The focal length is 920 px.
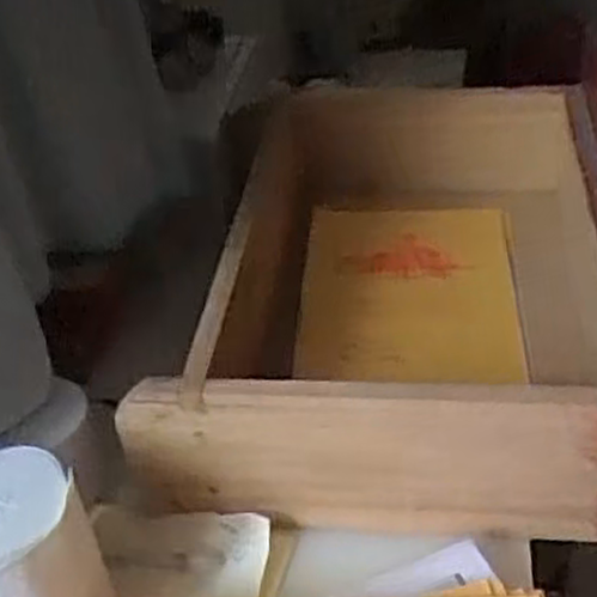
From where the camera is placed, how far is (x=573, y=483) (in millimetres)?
569

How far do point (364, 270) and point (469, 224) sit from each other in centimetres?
13.3

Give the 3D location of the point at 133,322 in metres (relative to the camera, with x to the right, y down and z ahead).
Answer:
(-0.137, 0.020, 0.767)

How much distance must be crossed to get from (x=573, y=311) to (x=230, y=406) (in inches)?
15.50

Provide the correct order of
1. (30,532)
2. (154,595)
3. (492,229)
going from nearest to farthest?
(30,532) < (154,595) < (492,229)

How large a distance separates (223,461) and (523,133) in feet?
1.56

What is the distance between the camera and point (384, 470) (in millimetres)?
587

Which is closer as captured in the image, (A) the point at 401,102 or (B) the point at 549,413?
(B) the point at 549,413

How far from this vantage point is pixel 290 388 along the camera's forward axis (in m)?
0.56

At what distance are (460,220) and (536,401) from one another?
36.6 centimetres

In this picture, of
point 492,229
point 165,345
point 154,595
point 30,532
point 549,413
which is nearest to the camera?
point 30,532

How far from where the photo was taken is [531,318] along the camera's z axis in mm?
831

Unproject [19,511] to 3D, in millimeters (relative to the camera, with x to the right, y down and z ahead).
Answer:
(-150, 115, 498)

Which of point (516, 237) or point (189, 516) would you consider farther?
point (516, 237)

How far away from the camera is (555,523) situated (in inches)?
23.32

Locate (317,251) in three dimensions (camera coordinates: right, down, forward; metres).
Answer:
(0.017, -0.042, 0.837)

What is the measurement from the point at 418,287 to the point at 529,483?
27.3cm

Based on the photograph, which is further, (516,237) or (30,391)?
(516,237)

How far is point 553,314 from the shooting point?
83.2 centimetres

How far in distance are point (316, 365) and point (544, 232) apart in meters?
0.28

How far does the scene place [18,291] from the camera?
624mm

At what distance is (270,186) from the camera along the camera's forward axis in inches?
34.44

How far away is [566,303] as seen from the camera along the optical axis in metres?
0.84
